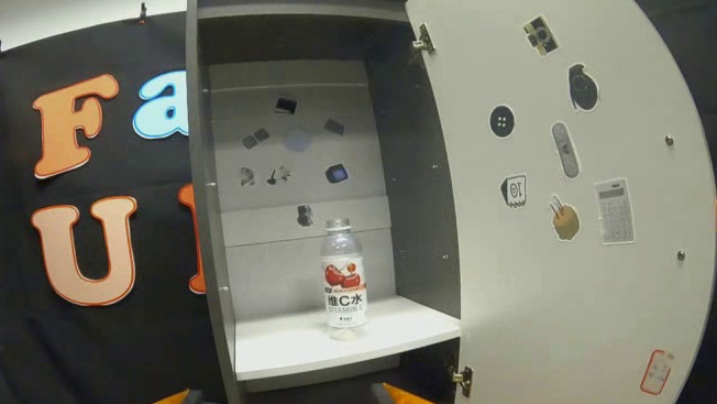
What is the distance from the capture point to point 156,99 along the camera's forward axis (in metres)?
0.848

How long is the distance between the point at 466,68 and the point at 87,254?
98.2cm

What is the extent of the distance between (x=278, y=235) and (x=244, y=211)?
9.0 centimetres

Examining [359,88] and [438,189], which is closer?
[438,189]

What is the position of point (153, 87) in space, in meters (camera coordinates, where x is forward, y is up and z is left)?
(0.851, 0.400, 0.573)

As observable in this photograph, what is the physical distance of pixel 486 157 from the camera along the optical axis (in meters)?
0.454

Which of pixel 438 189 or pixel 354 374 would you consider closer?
pixel 438 189

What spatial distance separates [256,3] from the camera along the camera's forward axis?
48.8cm

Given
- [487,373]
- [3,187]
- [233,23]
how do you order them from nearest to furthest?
[487,373], [233,23], [3,187]

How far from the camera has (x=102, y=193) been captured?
29.72 inches

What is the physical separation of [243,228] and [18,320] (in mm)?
819

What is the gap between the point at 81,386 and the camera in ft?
2.152

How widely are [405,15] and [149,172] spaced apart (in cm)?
75.2

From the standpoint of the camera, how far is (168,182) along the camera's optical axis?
2.683ft

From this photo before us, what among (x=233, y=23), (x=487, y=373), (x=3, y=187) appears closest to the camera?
(x=487, y=373)

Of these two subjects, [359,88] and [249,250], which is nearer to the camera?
[249,250]

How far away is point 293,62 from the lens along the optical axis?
0.770 meters

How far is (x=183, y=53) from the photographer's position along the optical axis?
0.906m

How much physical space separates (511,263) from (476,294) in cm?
9.5

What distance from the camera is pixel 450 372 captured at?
0.535 metres

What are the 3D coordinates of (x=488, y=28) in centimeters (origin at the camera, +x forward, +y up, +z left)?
(39.7, 26.2, -18.7)

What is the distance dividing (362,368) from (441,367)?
0.218 metres

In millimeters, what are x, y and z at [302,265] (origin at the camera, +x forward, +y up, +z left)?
(722, -153, 115)
